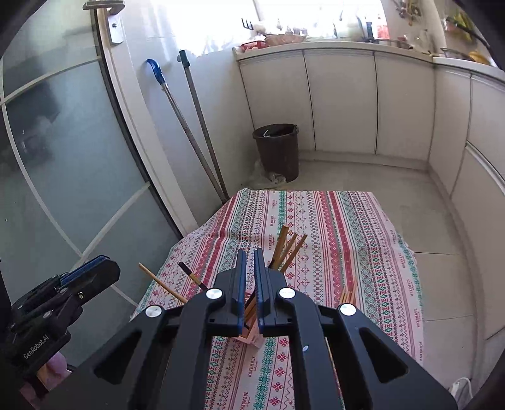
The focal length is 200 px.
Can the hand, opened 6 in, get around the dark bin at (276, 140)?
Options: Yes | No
No
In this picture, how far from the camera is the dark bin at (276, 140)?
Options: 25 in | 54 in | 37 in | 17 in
37 in
